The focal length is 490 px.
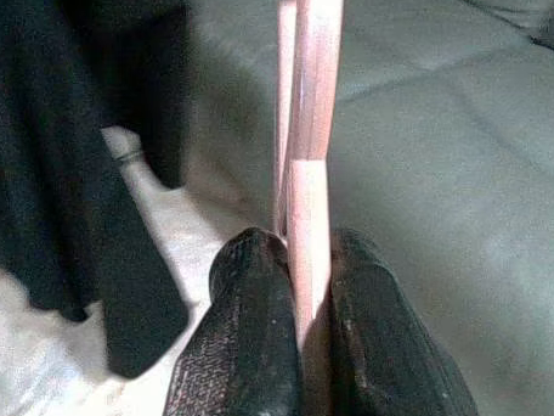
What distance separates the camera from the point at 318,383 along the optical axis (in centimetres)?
6.8

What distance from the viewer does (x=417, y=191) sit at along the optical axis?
1.846 feet

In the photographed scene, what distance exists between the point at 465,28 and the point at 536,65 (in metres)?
0.133

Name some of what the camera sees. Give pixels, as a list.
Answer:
- hanger (306,111)

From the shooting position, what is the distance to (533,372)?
0.484m

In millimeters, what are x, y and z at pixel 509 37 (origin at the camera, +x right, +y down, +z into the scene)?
(402, -295, 862)

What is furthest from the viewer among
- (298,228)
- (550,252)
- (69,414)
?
(69,414)

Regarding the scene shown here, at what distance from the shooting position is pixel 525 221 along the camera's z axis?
53.2 cm

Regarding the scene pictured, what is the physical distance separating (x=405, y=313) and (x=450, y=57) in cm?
82.4

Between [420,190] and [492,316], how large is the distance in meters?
0.154

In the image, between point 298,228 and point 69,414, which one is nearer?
point 298,228

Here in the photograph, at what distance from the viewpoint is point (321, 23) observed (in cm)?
7.8

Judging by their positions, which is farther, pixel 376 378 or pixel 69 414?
pixel 69 414

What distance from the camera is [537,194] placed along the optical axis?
1.861 feet

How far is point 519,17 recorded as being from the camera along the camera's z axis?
876 mm

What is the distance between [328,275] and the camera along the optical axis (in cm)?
7.5

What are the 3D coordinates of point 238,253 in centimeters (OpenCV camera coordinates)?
(-0.6, 0.8, 8.0)

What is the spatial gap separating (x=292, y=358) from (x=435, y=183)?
536 millimetres
